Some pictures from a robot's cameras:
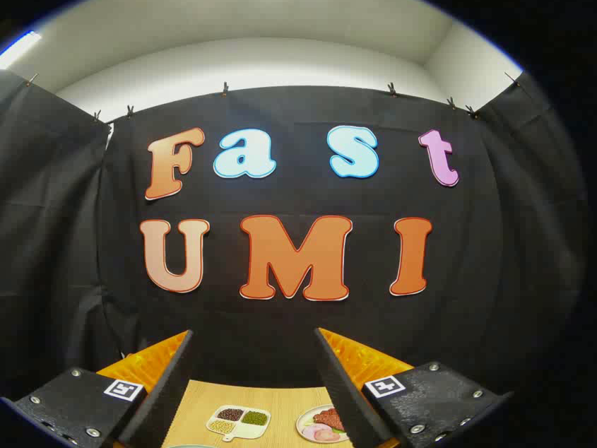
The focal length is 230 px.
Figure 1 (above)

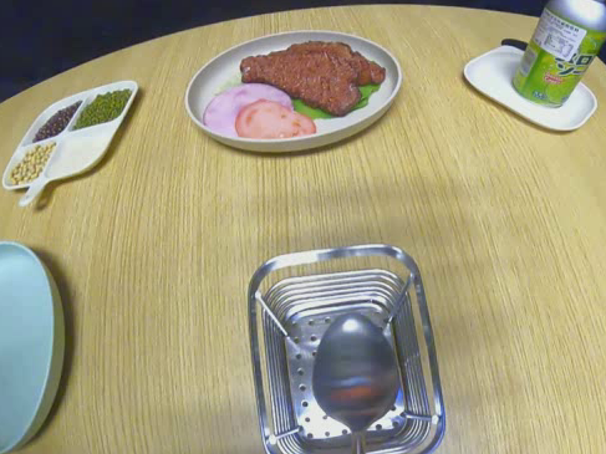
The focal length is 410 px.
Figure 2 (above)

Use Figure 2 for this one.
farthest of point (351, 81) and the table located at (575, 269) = point (351, 81)
